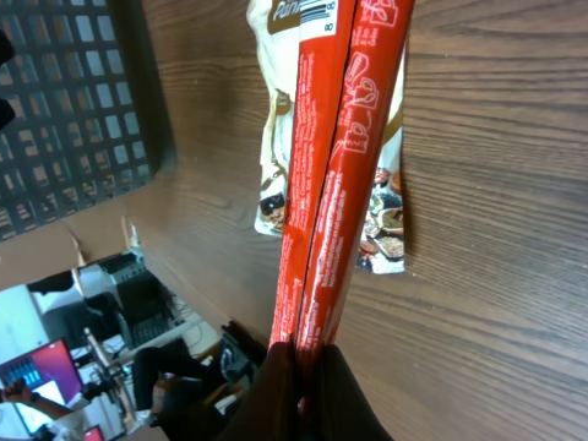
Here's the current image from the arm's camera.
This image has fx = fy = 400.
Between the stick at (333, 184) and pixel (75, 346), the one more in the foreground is the stick at (333, 184).
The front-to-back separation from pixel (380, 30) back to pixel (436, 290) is 0.195 m.
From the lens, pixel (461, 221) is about 0.237 m away.
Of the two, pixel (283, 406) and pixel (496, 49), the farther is pixel (496, 49).
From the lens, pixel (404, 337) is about 0.311 m away.
